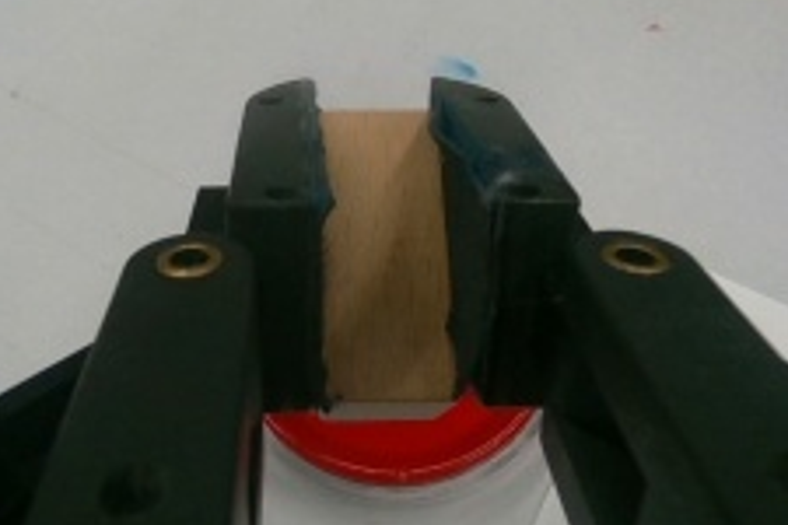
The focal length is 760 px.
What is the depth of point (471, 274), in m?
0.089
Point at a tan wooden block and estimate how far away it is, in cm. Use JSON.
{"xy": [386, 250], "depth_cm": 9.6}
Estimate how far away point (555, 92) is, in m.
0.218
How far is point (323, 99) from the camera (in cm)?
22.5
